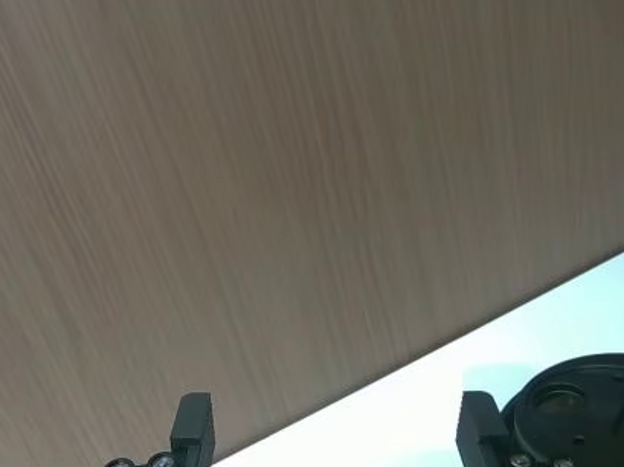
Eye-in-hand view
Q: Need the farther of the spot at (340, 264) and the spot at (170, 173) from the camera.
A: spot at (340, 264)
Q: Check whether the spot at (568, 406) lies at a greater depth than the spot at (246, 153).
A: Nope.
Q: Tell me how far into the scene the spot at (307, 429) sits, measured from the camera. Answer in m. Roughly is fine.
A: 0.41
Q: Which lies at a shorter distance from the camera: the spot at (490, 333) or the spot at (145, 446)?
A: spot at (145, 446)
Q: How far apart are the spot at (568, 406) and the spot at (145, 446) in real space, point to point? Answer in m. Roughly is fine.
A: 0.27
